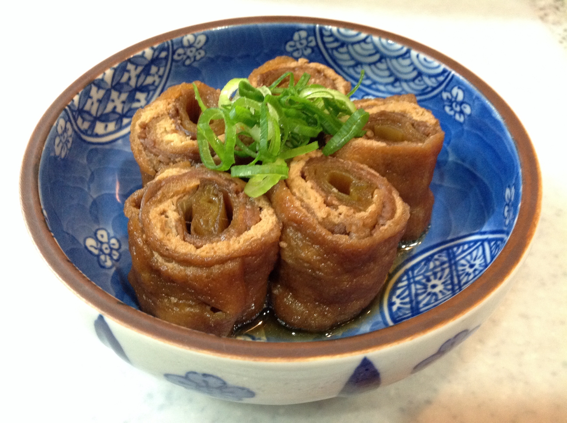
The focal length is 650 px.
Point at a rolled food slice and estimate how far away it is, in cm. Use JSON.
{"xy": [332, 239], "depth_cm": 16.9}
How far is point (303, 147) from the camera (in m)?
0.187
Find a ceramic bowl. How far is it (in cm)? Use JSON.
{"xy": [417, 282], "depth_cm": 19.8}
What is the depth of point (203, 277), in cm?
16.4
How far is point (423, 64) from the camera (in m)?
0.229
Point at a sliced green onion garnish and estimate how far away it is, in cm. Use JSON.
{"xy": [275, 126], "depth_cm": 18.0}
